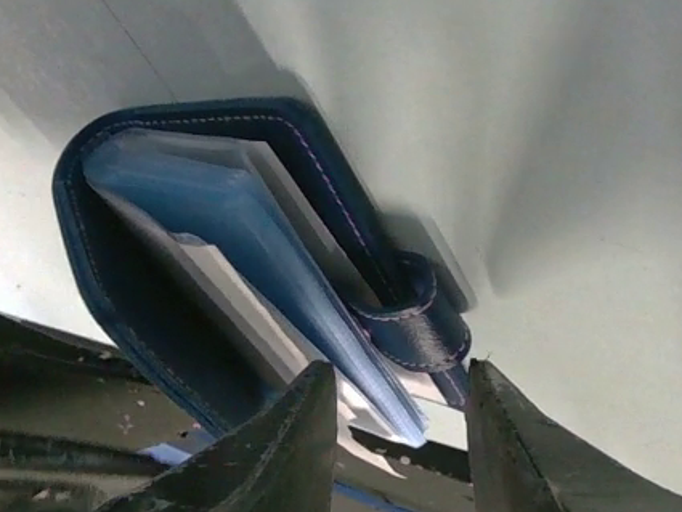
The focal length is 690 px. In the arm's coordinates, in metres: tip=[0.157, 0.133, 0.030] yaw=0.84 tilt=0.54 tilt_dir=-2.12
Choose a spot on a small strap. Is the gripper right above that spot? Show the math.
Small strap: at (419, 331)
Going straight down, the gripper lands at: (421, 339)
Error right in the image ≈ -0.001 m
Error up in the image ≈ 0.003 m
Image right, in the arm's axes = (cos(yaw), sin(yaw)) = (cos(0.84), sin(0.84)) = (0.667, 0.745)
Image up, in the arm's axes = (-sin(yaw), cos(yaw)) = (-0.745, 0.667)
Move = error right * image right + error up * image up = -0.001 * (0.667, 0.745) + 0.003 * (-0.745, 0.667) = (-0.003, 0.001) m
New position = tip + move = (0.157, 0.133) + (-0.003, 0.001) = (0.154, 0.134) m
Length of the move = sqrt((-0.003)^2 + 0.001^2) = 0.003 m
Lined up (within 0.02 m)? 0.003 < 0.02, so yes
